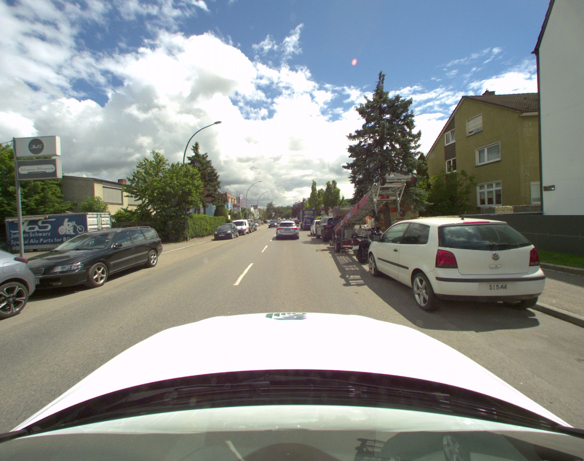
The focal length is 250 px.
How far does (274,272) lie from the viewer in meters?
7.42

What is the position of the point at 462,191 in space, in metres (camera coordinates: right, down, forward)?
(12.25, -2.82, 18.44)

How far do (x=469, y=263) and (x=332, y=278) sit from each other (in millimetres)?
3090

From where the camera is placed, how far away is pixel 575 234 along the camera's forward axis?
6.85 metres

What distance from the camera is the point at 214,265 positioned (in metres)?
8.69

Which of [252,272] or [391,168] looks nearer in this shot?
[252,272]

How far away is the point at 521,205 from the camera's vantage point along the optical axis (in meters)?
17.1

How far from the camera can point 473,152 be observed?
68.2 feet

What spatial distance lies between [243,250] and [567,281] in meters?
11.2

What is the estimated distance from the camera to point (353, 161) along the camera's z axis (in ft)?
63.7

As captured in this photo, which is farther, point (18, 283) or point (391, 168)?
point (391, 168)

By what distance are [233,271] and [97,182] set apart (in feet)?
77.4

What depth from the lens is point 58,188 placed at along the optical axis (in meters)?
21.4

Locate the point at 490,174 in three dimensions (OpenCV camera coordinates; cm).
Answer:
(1497, -422, 1934)

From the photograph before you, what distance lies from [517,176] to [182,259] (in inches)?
842

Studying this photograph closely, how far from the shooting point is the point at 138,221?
799 inches

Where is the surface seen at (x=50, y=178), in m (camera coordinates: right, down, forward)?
(-9.43, -1.99, 9.26)

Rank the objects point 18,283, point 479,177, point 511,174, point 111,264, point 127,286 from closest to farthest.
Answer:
point 18,283, point 127,286, point 111,264, point 511,174, point 479,177

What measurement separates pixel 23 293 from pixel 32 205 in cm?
2121

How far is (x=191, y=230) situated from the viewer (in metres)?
21.8

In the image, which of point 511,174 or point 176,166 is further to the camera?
point 176,166

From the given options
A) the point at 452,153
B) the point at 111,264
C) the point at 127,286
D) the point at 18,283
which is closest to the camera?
the point at 18,283

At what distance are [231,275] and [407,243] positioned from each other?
14.9 ft
